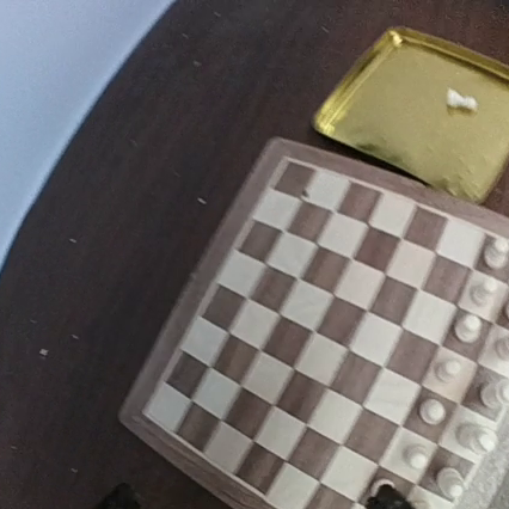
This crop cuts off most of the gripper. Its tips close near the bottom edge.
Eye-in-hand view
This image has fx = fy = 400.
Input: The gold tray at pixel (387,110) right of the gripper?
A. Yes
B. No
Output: A
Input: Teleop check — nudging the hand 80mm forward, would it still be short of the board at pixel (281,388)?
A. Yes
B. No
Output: A
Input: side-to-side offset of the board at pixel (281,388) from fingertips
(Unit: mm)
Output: 19mm right
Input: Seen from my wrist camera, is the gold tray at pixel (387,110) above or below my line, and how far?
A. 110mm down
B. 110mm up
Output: B
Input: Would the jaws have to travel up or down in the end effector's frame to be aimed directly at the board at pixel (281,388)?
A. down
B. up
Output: A
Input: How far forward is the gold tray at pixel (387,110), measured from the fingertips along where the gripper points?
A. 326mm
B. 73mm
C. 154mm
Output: A
